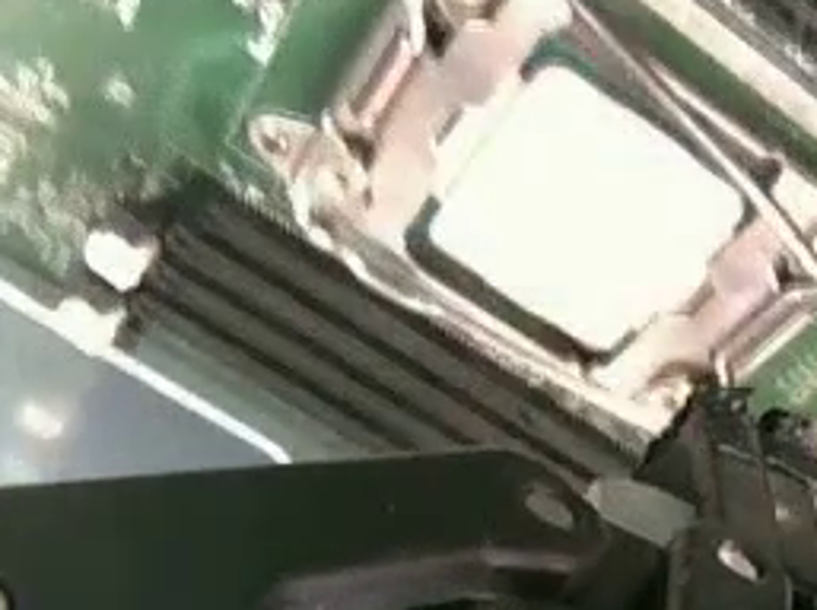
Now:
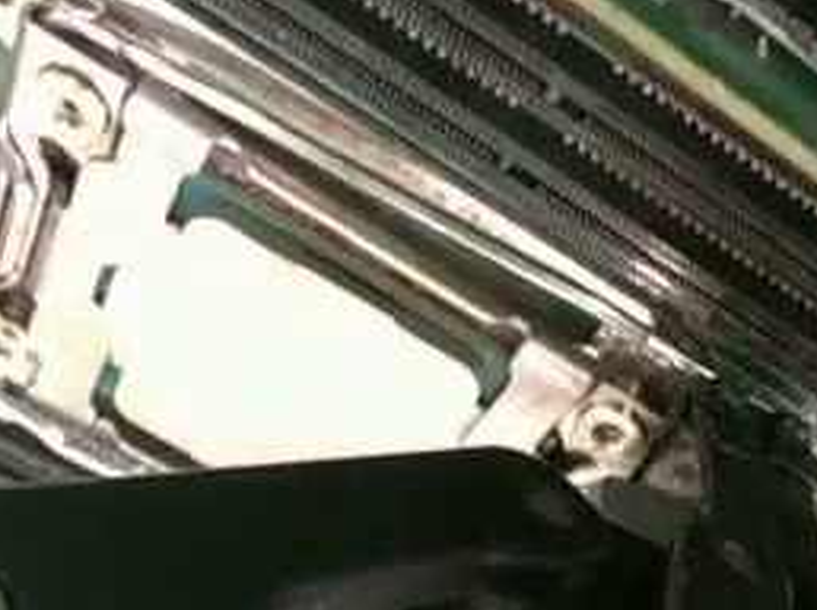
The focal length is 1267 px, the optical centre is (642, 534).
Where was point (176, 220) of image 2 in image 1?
[527, 71]
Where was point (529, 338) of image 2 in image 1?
[785, 169]
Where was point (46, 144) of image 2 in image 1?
[428, 8]
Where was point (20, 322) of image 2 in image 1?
[364, 160]
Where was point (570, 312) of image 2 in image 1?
out of view
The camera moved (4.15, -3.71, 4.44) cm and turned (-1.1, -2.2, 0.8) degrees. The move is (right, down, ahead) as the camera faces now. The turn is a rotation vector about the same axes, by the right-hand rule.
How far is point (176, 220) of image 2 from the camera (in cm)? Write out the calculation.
In image 1: (527, 71)
Lens distortion: small
Without the rotation = (527, 71) rotated by (1.1, 2.2, -0.8) degrees = (569, 46)
Disparity in x = 569 - 176 = 393 px
Pixels from centre = 569 - 642 = -73 px
Depth = (focal length * move right - pixels from centre * move ahead) / disparity = (1267 * 4.15 - (-73) * 4.44) / 393 = (5258.05 - (-324.12)) / 393 = 5582.17 / 393 = 14.2 cm
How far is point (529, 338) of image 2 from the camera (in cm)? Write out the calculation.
In image 1: (785, 169)
Lens distortion: small
Without the rotation = (785, 169) rotated by (1.1, 2.2, -0.8) degrees = (830, 138)
Disparity in x = 830 - 529 = 301 px
Pixels from centre = 830 - 642 = 188 px
Depth = (focal length * move right - pixels from centre * move ahead) / disparity = (1267 * 4.15 - 188 * 4.44) / 301 = (5258.05 - 834.72) / 301 = 4423.33 / 301 = 14.7 cm
